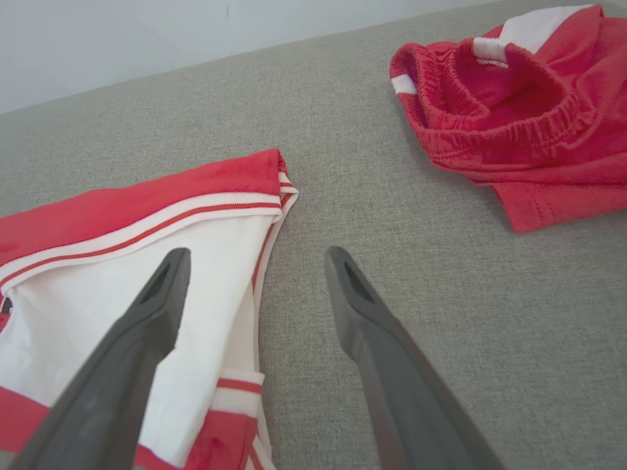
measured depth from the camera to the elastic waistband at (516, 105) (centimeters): 19
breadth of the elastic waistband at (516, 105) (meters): 0.09
